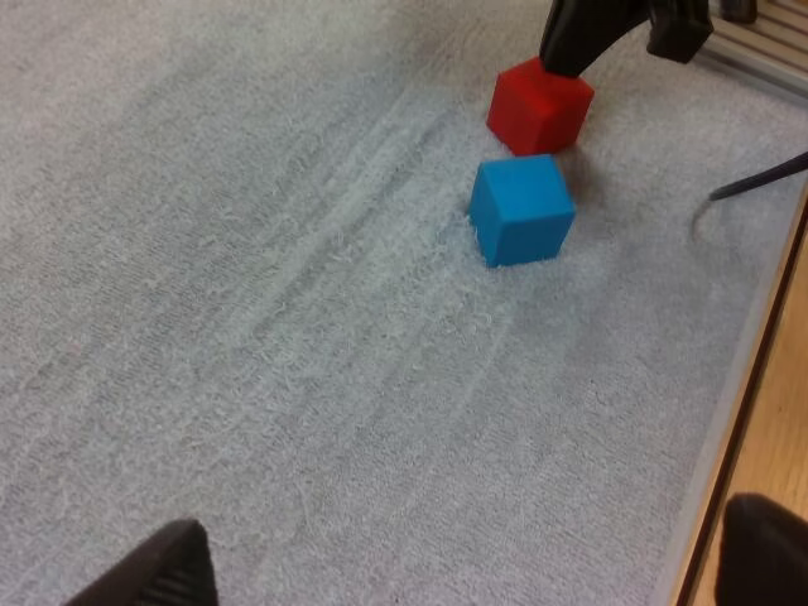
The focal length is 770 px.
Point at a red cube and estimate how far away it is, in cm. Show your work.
Position in the image: (539, 106)
Opposite edges: (494, 92), (580, 129)
Apparent size = √((580 - 494)² + (129 - 92)²) = 94 px
True size ≈ 5.4 cm
Distance from the camera = focal length · true size / apparent size = 770 · 5.4 / 94 = 44.2 cm
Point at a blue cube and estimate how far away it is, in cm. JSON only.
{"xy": [520, 208], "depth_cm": 37.5}
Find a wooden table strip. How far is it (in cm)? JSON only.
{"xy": [770, 415], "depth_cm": 36.7}
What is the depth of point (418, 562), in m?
0.32
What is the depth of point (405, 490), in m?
0.33
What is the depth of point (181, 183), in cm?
41.3
